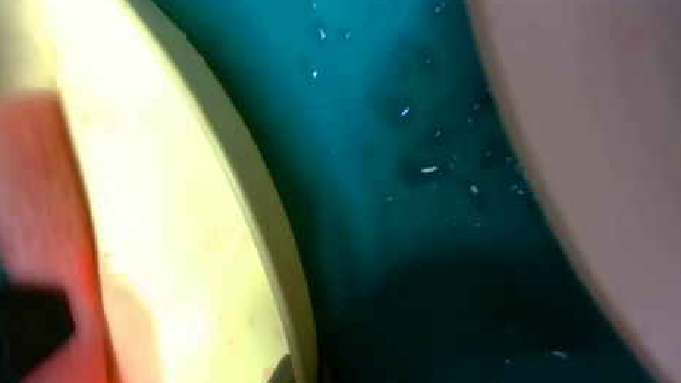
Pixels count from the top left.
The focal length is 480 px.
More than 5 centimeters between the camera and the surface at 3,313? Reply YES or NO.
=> YES
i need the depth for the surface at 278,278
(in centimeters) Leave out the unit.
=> 8.4
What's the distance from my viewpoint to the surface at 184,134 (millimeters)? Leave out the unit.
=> 95
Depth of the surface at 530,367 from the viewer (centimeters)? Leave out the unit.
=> 7.9
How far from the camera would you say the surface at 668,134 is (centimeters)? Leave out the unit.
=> 6.4
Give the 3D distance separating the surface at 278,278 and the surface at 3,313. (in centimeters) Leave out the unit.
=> 6.8
